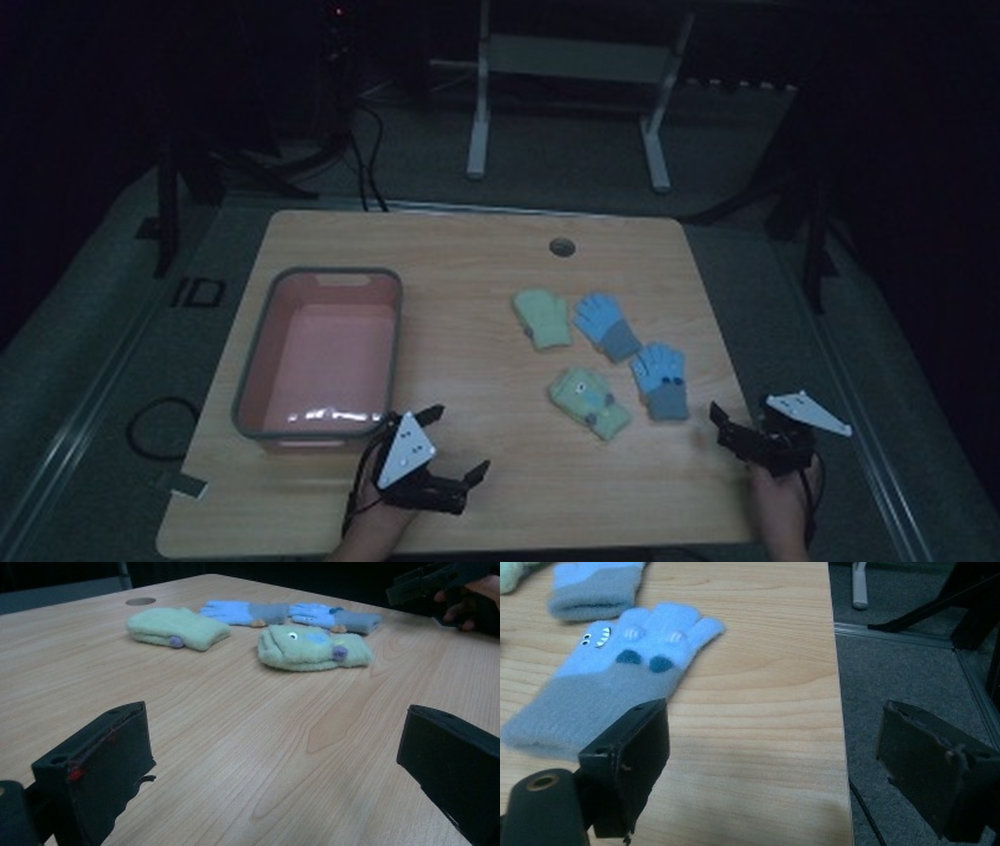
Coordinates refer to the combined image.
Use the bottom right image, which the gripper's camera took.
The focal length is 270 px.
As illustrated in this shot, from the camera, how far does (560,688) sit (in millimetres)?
141

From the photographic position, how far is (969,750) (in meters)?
0.061

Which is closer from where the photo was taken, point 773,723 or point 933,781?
point 933,781

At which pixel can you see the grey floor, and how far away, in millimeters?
(917, 671), 1093 millimeters

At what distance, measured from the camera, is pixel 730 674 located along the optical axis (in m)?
0.166

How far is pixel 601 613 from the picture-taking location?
0.633 feet

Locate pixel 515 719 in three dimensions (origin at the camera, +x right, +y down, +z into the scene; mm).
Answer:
(-108, 7, 122)

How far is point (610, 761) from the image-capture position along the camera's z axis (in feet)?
0.200

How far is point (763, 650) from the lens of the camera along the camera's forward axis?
0.181 m

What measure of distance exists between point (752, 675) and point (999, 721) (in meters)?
1.152

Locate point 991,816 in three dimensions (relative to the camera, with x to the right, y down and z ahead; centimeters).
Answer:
(5.4, 2.5, 6.1)

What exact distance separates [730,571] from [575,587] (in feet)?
0.435

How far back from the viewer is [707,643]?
0.185m

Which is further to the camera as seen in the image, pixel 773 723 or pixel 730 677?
pixel 730 677

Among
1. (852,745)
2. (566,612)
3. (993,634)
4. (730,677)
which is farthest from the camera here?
(993,634)

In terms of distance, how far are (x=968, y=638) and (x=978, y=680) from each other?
0.209 meters

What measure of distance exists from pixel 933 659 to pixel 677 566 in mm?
1218

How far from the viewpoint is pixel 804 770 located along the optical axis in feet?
0.420
